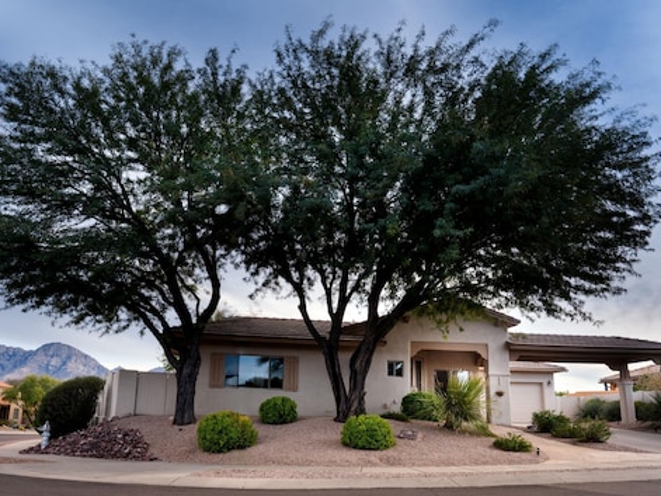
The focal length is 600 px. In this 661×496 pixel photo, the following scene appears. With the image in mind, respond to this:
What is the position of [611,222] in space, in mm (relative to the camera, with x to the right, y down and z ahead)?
(7856, -708, 17198)

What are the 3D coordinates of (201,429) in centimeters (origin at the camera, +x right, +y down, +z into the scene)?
(-329, 460, 1508)

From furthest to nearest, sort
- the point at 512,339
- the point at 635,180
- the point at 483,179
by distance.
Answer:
1. the point at 512,339
2. the point at 635,180
3. the point at 483,179

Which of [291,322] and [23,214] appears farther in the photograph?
[291,322]

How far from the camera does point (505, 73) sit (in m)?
16.0

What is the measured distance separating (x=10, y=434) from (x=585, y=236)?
113 feet

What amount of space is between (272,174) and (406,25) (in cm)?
615

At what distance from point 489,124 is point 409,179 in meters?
2.47

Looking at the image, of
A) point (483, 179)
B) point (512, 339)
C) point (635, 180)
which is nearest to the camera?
point (483, 179)

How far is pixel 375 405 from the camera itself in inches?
900

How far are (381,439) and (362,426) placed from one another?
1.75 ft

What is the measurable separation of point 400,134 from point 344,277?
15.9ft

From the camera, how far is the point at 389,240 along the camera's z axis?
15.7m

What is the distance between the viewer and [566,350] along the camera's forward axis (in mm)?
24789

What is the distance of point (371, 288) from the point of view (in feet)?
60.5

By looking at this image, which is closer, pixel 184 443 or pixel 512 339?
pixel 184 443

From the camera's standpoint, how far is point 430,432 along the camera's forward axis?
1719cm

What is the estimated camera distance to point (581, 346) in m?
24.7

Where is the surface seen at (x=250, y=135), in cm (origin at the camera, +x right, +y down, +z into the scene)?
(-236, -330, 1753)

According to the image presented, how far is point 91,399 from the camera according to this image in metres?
20.3

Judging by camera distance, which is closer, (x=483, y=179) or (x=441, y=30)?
(x=483, y=179)

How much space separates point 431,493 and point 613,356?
59.6 feet

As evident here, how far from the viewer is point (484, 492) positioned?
10382mm
